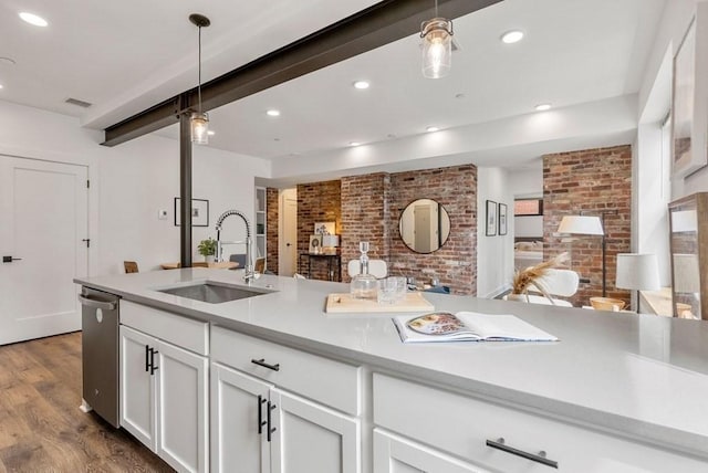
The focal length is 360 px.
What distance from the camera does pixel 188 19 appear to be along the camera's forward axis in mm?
2289

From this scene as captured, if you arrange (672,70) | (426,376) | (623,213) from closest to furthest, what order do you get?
(426,376) → (672,70) → (623,213)

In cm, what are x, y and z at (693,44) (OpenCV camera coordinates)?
(149, -84, 156)

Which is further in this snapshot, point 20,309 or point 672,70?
point 20,309

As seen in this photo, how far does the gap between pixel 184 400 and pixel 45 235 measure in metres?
3.68

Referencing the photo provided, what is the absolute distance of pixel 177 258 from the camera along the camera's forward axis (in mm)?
5121

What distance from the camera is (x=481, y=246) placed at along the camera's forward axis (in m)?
5.78

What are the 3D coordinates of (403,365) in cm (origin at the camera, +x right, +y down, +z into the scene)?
(12, 31, 84)

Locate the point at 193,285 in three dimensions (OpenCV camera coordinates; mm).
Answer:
(-1003, 307, 2215)

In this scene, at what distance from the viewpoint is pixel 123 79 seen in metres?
3.15

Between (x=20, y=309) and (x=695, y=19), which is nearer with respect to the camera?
(x=695, y=19)

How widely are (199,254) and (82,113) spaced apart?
2.22 m

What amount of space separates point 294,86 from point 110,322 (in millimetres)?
2438

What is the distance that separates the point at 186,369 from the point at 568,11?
9.53ft

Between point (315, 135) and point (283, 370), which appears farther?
point (315, 135)

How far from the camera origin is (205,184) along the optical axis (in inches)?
213

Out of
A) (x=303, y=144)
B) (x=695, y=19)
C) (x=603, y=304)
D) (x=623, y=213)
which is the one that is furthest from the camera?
(x=303, y=144)

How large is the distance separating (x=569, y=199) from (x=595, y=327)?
4.00m

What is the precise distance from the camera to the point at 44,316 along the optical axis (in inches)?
156

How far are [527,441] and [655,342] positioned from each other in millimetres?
544

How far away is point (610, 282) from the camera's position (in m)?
4.32

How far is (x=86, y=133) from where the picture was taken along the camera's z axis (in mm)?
4227

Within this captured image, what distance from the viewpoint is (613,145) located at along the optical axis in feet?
13.6
